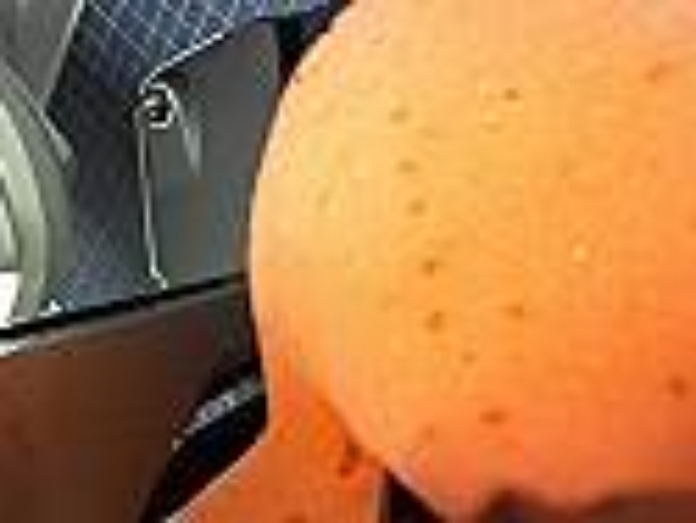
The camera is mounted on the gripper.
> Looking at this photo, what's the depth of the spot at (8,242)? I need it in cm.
Around 56.0 centimetres
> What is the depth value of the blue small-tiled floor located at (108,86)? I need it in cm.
Around 101.6 centimetres
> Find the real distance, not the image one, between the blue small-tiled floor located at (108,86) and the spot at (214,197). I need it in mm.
Around 637 millimetres
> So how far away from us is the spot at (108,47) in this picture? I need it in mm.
Around 1002 millimetres
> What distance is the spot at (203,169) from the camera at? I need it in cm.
Around 57.4 centimetres
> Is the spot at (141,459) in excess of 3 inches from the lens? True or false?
True
